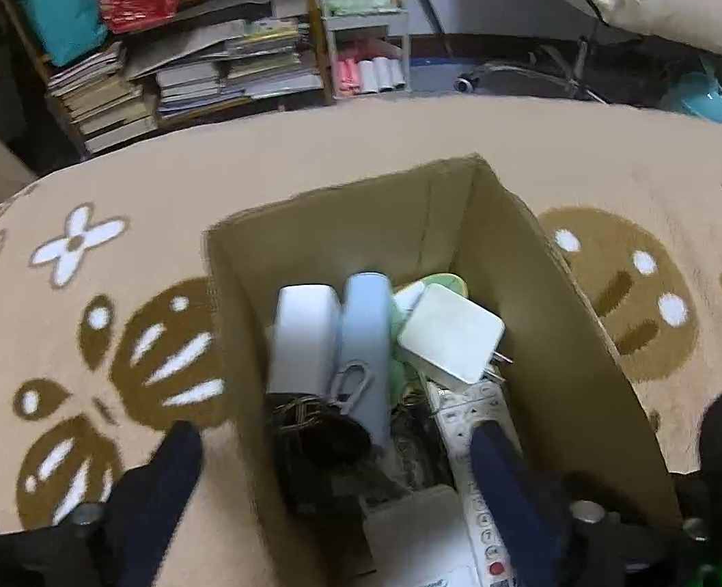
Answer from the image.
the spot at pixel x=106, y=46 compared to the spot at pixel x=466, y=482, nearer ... spot at pixel x=466, y=482
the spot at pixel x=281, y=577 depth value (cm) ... 11
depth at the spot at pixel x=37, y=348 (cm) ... 27
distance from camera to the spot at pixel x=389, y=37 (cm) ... 114
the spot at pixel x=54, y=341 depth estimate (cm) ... 28
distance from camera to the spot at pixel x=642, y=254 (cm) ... 30
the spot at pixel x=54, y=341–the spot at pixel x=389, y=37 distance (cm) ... 125
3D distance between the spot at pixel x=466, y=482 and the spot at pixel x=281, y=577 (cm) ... 13
